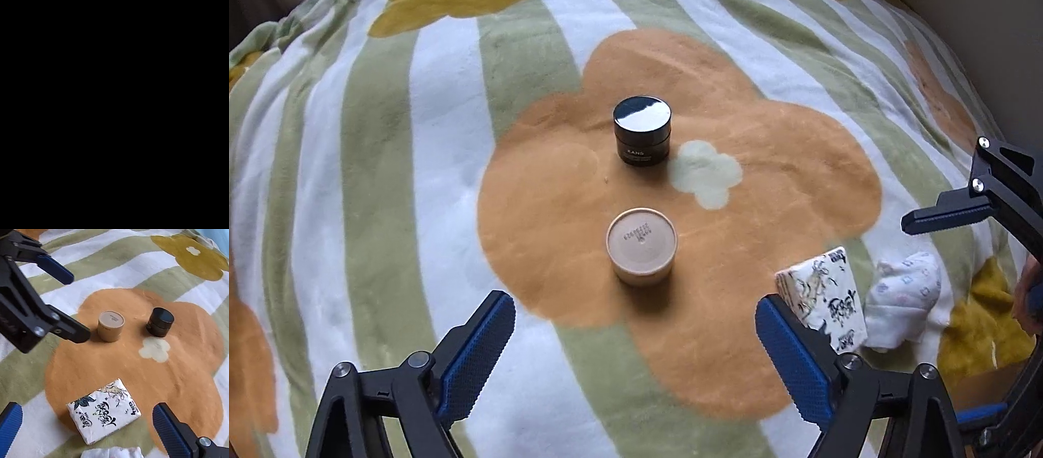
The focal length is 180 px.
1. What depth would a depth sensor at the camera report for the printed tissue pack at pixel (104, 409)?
6.3 inches.
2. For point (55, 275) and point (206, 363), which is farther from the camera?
Point (206, 363).
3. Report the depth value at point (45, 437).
6.2 inches.
